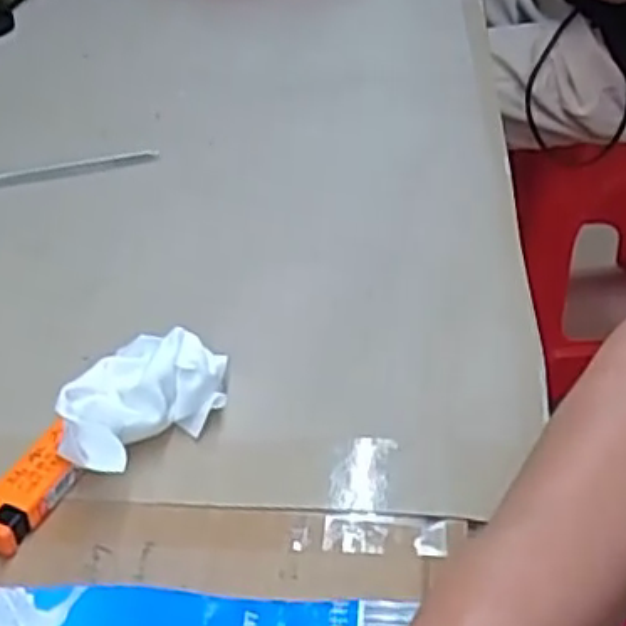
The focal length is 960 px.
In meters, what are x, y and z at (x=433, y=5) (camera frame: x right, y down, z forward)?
(0.100, -0.253, 0.776)

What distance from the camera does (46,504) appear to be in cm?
37.9

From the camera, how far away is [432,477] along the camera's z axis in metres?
0.390

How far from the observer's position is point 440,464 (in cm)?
39.7

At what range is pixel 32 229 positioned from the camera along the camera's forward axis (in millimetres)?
551

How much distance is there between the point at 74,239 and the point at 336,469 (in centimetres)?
23.3

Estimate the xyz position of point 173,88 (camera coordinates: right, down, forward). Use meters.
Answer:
(-0.098, -0.157, 0.663)

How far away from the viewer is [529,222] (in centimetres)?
122.2

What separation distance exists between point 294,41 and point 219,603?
0.480 m

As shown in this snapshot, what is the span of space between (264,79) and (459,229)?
0.688 feet

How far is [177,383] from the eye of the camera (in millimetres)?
403

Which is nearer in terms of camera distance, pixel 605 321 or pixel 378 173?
pixel 378 173

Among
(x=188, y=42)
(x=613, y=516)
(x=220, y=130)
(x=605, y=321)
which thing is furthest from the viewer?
(x=605, y=321)

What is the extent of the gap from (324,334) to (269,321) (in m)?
0.029

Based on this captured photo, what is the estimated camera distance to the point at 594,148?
3.630 feet

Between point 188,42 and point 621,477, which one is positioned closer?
point 621,477

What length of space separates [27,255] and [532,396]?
0.281 m

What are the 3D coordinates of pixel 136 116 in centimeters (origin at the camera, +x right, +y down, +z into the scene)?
(-11.9, -13.3, 64.1)

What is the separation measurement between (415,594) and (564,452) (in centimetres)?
8.3

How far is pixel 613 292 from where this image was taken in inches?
63.15

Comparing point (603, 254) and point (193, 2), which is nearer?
point (193, 2)

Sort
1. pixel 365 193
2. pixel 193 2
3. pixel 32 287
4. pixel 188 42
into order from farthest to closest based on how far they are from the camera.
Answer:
pixel 193 2 > pixel 188 42 > pixel 365 193 > pixel 32 287

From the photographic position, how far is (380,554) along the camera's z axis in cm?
36.3
